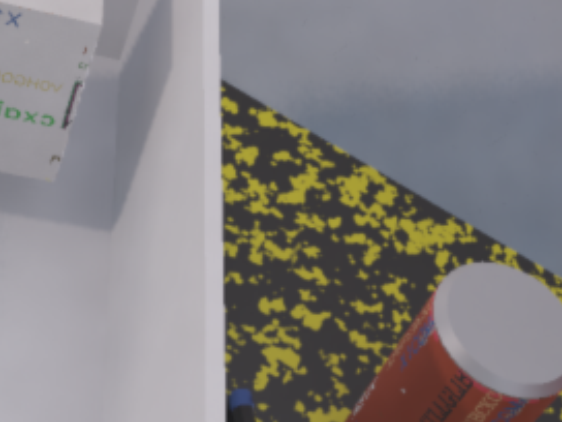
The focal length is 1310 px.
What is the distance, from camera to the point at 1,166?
23.01 inches

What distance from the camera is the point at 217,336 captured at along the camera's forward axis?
1.367 ft

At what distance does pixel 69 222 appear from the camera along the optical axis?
2.099 feet

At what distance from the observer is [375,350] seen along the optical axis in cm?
65.3

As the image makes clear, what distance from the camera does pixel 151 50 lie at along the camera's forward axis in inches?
24.29

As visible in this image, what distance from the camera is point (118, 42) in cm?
70.9
